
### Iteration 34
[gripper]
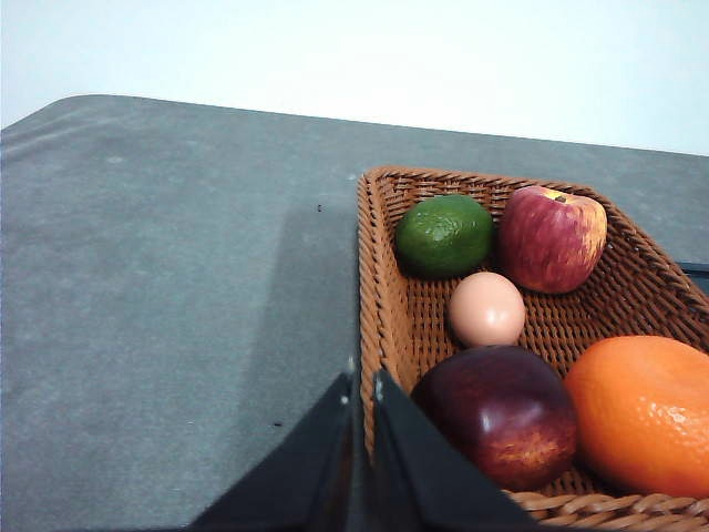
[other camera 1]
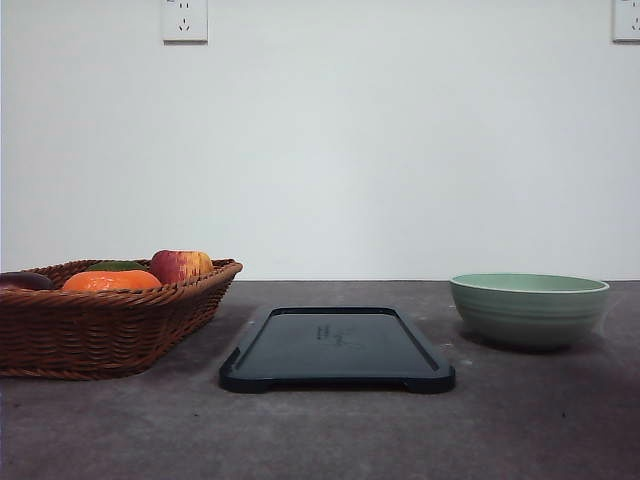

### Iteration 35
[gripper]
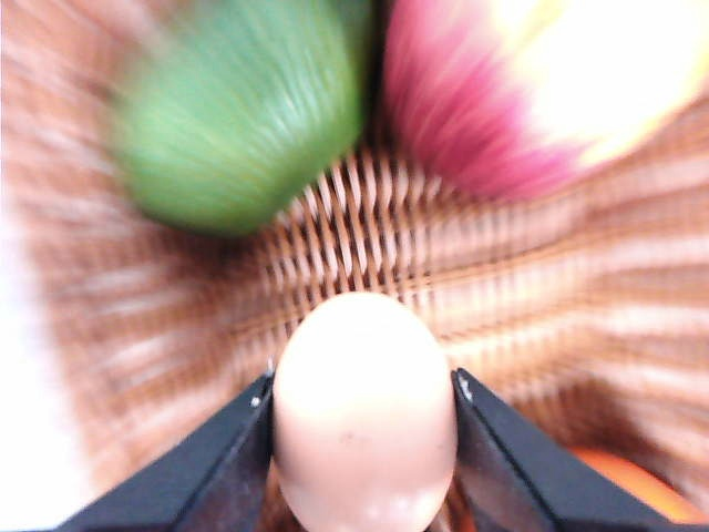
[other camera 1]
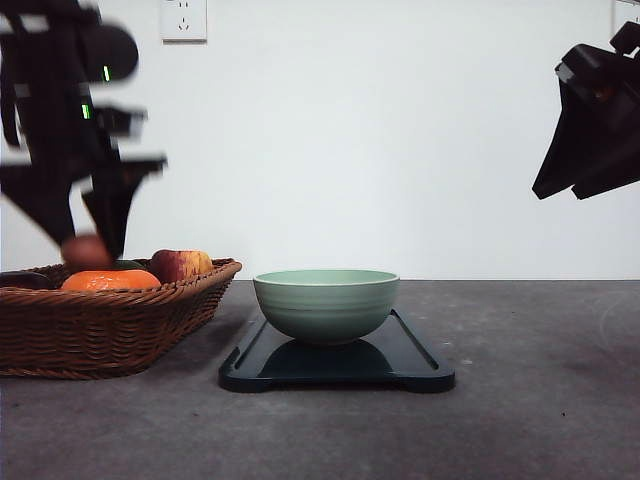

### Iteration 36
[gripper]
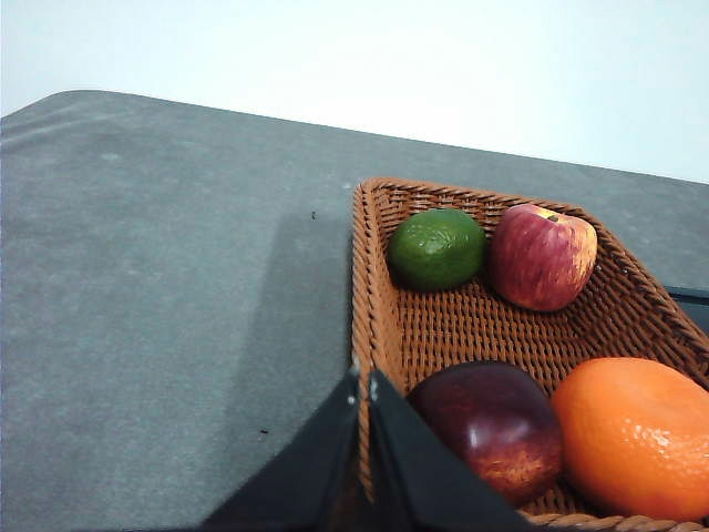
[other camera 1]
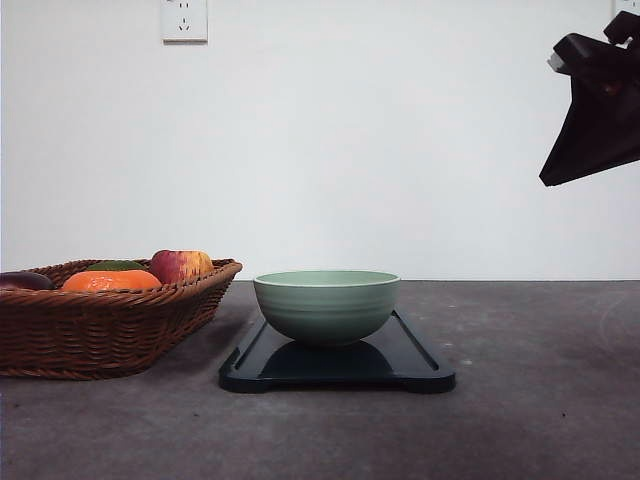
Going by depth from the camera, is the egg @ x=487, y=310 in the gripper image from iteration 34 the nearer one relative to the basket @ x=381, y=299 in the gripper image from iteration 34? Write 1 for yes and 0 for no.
0
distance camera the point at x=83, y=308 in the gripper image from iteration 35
about 13.4 cm
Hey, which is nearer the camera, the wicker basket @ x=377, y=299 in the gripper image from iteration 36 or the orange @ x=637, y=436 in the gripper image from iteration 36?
the orange
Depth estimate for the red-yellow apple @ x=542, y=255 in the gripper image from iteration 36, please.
about 33.2 cm
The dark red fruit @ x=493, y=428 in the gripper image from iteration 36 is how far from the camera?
about 19.4 cm
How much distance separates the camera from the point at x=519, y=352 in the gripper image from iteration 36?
about 32.5 cm
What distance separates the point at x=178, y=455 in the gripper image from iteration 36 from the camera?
about 23.8 cm
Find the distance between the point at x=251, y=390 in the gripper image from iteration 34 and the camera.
about 27.4 cm
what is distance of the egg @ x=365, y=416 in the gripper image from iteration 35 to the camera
about 9.6 cm
